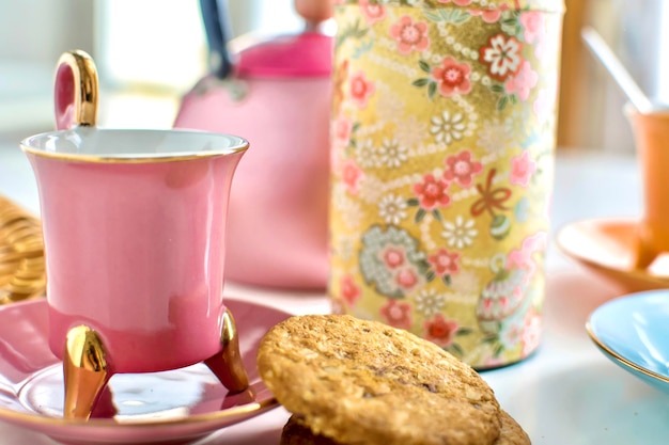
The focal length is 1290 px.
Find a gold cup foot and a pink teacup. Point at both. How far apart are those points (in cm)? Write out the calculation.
Gold cup foot: at (83, 371), depth ≈ 37.2 cm
Pink teacup: at (130, 243), depth ≈ 37.3 cm
Offset in the image plane ≈ 3.9 cm
Depth offset = 37.3 − 37.2 = 0.1 cm
Total distance = √(offset in the image plane² + depth offset²) = √(3.9² + 0.1²) = 3.9 cm
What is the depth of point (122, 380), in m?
0.416
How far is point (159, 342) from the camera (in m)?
0.381
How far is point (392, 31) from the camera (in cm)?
43.2
